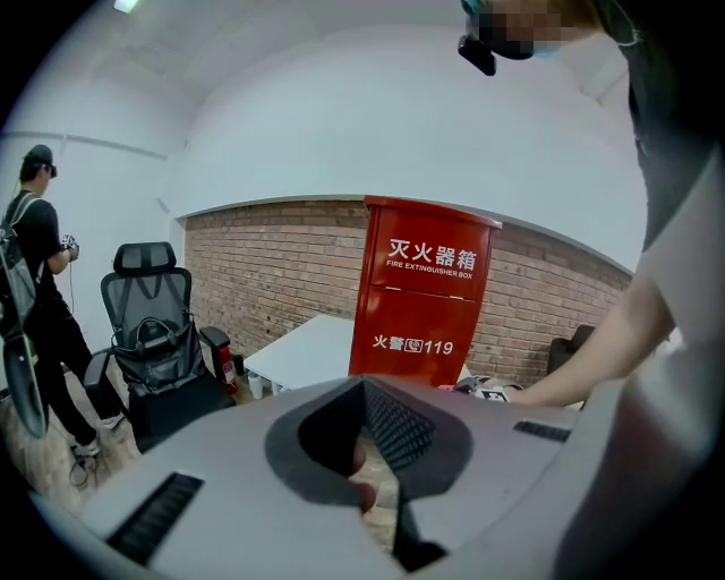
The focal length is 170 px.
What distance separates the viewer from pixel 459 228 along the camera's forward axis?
0.372 meters

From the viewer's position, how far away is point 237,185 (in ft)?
3.120

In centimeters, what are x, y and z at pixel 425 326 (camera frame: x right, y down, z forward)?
(16.7, 9.4, 42.7)

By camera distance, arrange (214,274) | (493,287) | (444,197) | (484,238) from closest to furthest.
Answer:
(484,238), (444,197), (493,287), (214,274)

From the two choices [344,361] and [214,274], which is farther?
[214,274]

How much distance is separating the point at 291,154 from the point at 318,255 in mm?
649

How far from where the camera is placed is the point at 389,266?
1.356 feet

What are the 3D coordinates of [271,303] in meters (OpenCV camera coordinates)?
(-0.658, 0.088, 1.167)

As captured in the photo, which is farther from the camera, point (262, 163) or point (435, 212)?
point (262, 163)

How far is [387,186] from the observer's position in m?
0.737

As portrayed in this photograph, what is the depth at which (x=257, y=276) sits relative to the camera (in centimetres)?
116.8

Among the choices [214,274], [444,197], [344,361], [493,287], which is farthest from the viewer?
[214,274]

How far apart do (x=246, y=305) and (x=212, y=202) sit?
909mm

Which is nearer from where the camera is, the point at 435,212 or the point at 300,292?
the point at 435,212

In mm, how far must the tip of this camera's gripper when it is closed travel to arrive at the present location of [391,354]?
366

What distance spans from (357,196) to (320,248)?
38.3 centimetres

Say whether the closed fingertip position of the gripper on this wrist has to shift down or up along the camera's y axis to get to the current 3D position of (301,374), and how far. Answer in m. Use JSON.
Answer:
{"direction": "down", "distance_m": 0.216}

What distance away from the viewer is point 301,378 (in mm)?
483

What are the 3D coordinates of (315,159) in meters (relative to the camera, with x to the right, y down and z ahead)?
(-0.254, -0.733, 0.795)

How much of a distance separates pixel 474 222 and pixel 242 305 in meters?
1.570

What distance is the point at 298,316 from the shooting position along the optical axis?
1122 millimetres

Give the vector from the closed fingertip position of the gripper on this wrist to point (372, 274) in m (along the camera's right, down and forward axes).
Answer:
(0.019, -0.094, 0.312)

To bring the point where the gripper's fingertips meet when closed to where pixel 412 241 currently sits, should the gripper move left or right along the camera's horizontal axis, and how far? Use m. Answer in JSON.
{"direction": "right", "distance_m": 0.116}

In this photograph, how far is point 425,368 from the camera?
17.55 inches

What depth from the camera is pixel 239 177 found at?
36.91 inches

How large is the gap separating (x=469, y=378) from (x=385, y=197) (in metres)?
0.501

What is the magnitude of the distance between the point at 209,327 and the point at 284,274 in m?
0.570
